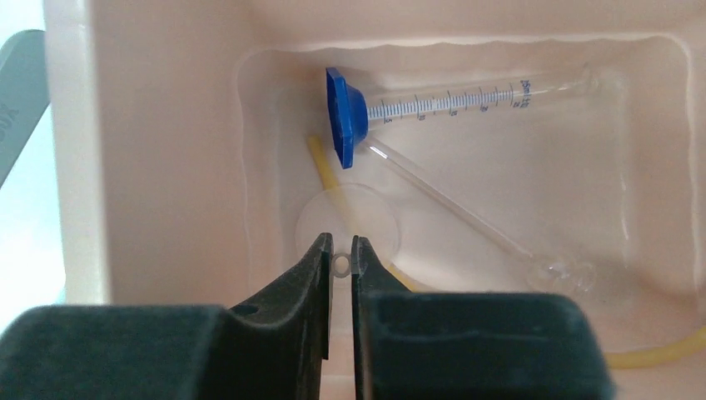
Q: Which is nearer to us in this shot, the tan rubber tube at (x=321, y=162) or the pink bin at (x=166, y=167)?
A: Closer: the pink bin
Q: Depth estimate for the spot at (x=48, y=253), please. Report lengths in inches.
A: That's 8.3 in.
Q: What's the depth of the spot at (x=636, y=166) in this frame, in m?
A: Around 0.237 m.
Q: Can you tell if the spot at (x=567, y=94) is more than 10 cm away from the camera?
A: yep
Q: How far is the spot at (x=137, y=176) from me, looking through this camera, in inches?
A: That's 3.9 in.
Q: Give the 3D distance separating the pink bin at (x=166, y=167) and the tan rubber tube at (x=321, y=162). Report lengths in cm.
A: approx 12.2 cm
